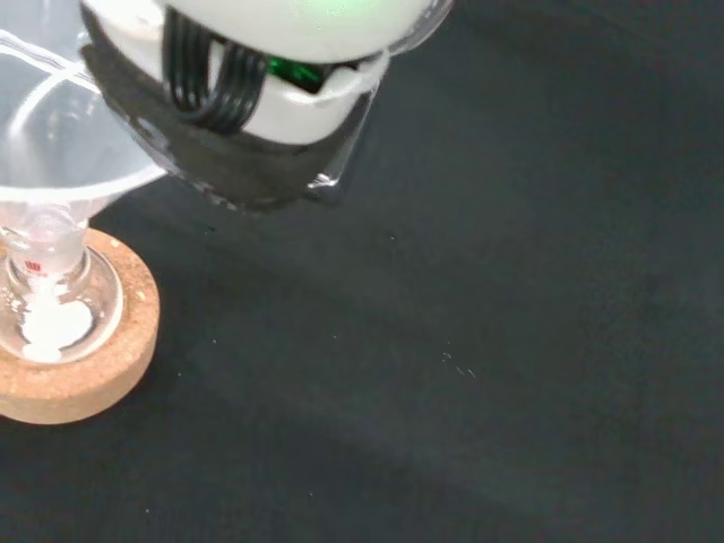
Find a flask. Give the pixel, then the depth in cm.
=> 51,312, 26.1 cm
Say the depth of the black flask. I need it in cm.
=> I don't see a black flask.
